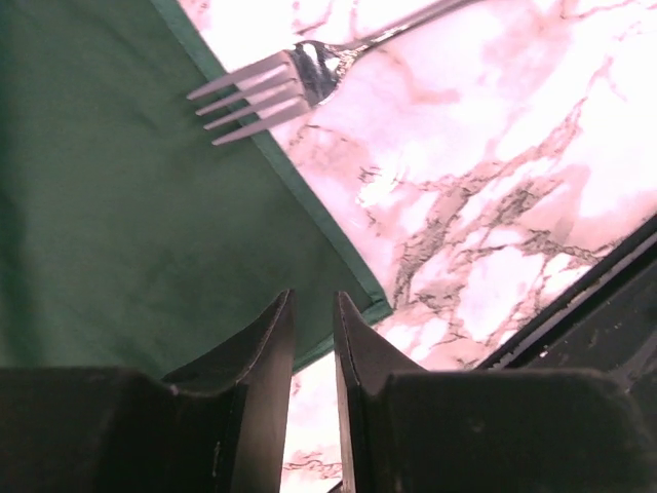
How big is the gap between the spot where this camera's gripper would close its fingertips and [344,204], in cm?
5.9

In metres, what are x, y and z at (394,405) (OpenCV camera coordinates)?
(0.005, 0.013, 0.033)

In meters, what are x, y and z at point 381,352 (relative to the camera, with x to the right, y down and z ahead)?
(0.011, 0.023, 0.091)

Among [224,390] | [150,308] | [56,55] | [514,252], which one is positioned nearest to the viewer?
[224,390]

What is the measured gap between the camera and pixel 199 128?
170 mm

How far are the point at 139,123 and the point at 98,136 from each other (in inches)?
0.68

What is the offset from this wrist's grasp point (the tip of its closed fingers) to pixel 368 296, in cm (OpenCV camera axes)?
(2.5, 0.4, 5.4)

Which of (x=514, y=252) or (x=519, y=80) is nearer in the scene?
(x=519, y=80)

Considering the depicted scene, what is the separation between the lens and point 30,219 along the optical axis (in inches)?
6.55

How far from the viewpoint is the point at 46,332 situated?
0.587ft

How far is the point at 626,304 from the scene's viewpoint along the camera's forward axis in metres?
0.23

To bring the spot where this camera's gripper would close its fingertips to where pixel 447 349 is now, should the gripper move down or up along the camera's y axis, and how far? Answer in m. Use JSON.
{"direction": "down", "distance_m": 0.035}

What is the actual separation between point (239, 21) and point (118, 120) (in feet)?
0.21

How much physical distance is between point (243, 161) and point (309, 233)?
0.04 meters

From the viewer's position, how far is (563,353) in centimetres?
23.3

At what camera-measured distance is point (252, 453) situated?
68 mm

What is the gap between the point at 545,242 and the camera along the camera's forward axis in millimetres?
215

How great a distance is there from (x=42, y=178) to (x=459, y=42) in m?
0.19

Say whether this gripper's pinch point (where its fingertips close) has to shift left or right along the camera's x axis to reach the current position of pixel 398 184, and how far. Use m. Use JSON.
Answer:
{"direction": "right", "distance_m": 0.039}

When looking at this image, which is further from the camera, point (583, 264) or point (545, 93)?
point (583, 264)

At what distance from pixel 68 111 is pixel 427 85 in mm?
153

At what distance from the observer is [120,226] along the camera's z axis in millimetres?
174

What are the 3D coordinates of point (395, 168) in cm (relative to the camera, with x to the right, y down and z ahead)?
(3.1, -3.9, 19.0)

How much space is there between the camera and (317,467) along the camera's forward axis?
0.22 metres

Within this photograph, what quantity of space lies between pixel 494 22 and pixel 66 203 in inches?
8.07

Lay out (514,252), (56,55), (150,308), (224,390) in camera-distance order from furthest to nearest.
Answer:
(514,252) → (150,308) → (56,55) → (224,390)
